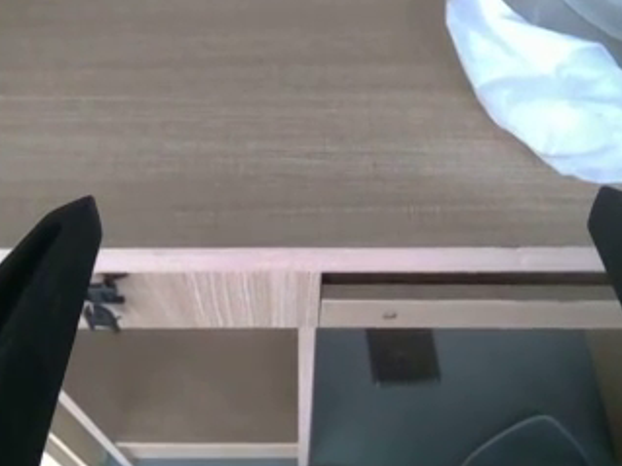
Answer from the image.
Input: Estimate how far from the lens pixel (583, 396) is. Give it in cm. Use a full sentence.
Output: Relative to the camera, pixel (583, 396) sits at a depth of 109.2 cm.
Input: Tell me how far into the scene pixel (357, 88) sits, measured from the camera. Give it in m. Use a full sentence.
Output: In camera coordinates, pixel (357, 88) has a depth of 0.472 m.
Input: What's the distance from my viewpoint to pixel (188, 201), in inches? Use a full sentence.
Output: Relative to the camera, pixel (188, 201) sits at a depth of 16.1 in.
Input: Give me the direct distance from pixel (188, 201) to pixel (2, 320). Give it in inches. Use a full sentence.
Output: The segment joining pixel (188, 201) and pixel (2, 320) has a length of 12.6 in.
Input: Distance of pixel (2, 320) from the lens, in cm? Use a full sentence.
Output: Along the camera's viewing axis, pixel (2, 320) is 9.3 cm out.
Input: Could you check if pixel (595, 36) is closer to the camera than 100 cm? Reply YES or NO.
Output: YES
